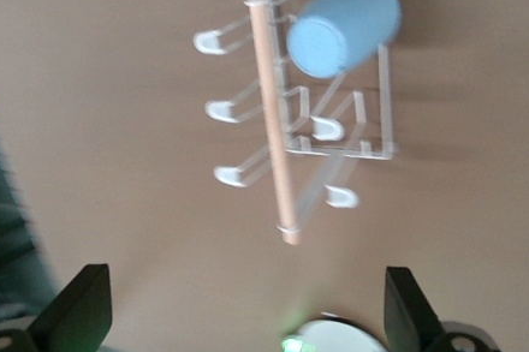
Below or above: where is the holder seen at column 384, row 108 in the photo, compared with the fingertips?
above
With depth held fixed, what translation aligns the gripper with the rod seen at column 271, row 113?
0.5 cm to the right and 4.5 cm up
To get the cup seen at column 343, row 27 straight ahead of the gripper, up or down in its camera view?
up
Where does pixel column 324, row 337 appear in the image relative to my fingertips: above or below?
below
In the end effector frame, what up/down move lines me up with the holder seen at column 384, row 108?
4.0 cm up
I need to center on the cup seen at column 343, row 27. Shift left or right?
right
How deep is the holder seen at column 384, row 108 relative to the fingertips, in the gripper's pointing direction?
around 38.6 cm
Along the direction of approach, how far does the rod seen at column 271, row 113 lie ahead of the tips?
around 23.8 cm
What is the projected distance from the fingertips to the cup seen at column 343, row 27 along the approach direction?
around 21.0 cm
